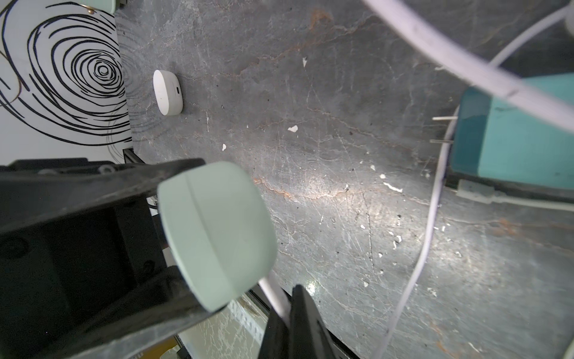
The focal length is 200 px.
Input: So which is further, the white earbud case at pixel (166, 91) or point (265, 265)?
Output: The white earbud case at pixel (166, 91)
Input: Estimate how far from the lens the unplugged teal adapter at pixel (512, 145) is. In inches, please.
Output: Around 3.2 in
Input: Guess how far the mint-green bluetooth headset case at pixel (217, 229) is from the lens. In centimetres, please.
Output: Around 6.3 cm
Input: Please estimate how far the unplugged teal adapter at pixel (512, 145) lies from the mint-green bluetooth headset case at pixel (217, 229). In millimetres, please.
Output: Around 119 mm
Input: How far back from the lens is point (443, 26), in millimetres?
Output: Around 118 mm
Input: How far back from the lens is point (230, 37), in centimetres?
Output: Around 23.1 cm
